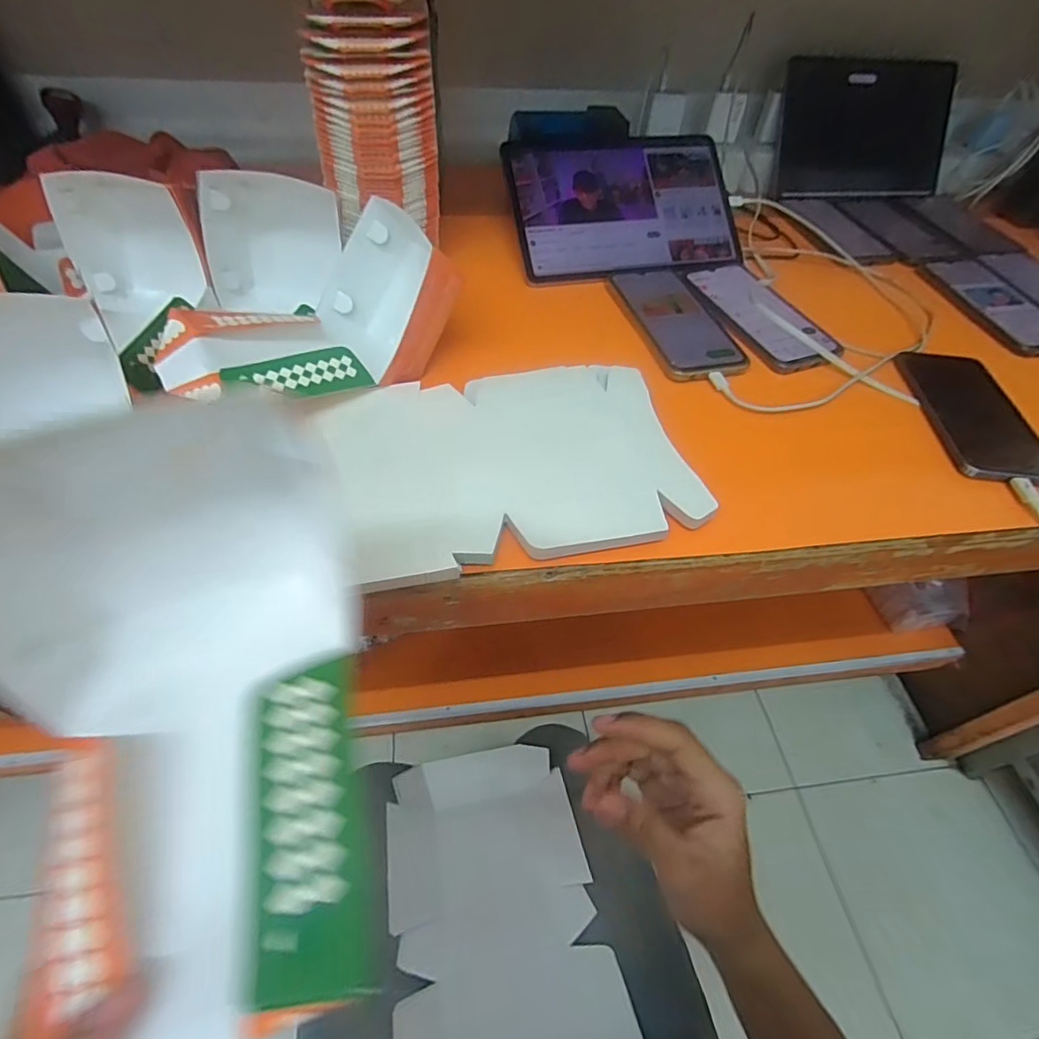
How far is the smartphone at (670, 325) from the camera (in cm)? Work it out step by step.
Edges: (611, 278), (746, 366)
Real size parallel to the image plane ≈ 15.8 cm
Apparent size = √((746 − 611)² + (366 − 278)²) = 161 px
Focal length ≈ 530 px
Distance from the camera = focal length × real size / apparent size = 530 × 15.8 / 161 = 52.0 cm
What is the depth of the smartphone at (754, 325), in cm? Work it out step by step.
Edges: (696, 271), (814, 366)
Real size parallel to the image plane ≈ 15.2 cm
Apparent size = √((814 − 696)² + (366 − 271)²) = 151 px
Distance from the camera = focal length × real size / apparent size = 530 × 15.2 / 151 = 53.4 cm
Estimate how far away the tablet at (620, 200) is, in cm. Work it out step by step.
Edges: (513, 214), (727, 194)
Real size parallel to the image plane ≈ 23.7 cm
Apparent size = √((727 − 513)² + (214 − 194)²) = 215 px
Distance from the camera = focal length × real size / apparent size = 530 × 23.7 / 215 = 58.4 cm
